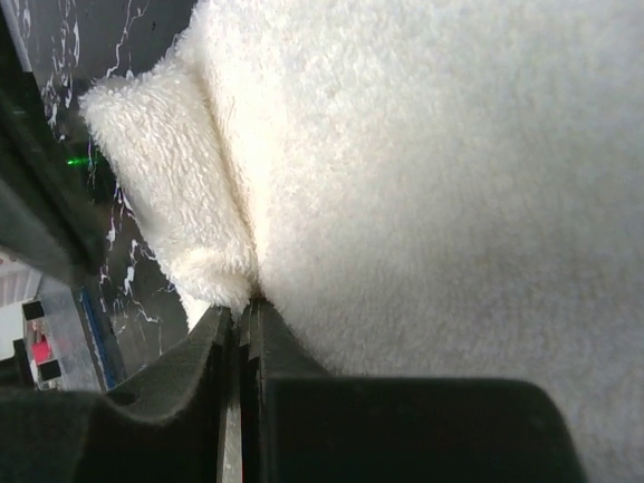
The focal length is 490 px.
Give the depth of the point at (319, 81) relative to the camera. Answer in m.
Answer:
The camera is 0.10 m from the point at (319, 81).
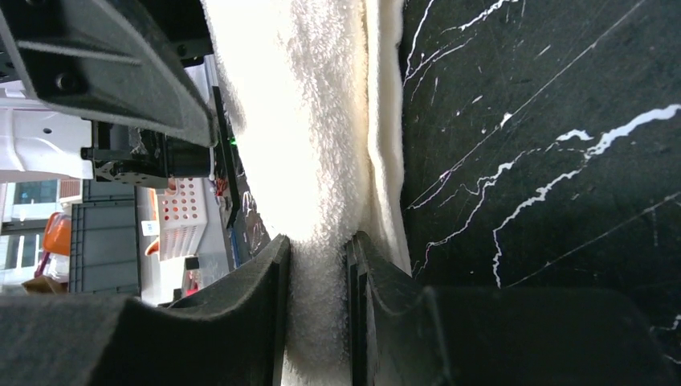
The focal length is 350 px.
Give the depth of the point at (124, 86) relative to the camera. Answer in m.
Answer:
The camera is 0.12 m from the point at (124, 86).
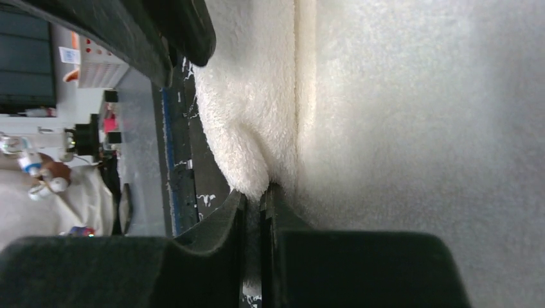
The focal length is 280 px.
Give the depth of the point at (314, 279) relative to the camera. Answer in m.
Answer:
The camera is 0.03 m from the point at (314, 279).
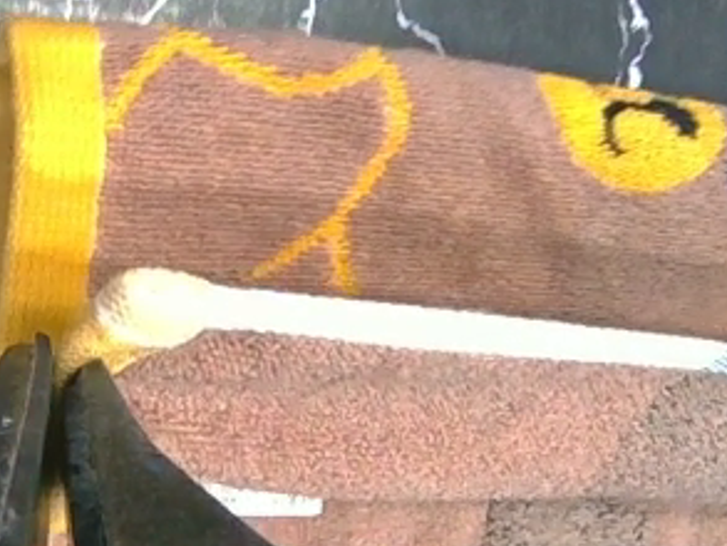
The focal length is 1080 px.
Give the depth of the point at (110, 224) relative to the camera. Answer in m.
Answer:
The camera is 0.16 m from the point at (110, 224).
